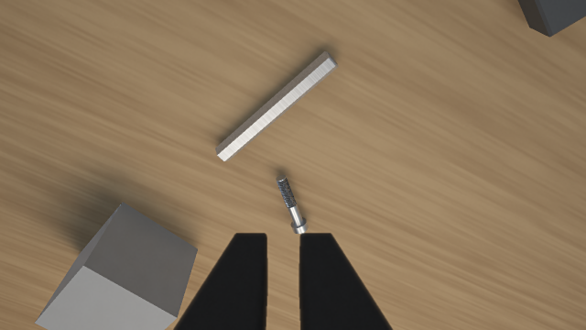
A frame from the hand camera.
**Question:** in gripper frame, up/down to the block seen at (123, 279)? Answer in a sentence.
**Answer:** Nudge it 9.0 centimeters down.

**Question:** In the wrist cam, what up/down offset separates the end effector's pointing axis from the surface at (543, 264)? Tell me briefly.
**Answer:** 12.2 centimeters down.

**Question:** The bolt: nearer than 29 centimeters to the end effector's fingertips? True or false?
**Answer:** True.

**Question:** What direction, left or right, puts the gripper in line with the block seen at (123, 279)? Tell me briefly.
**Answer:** Left.

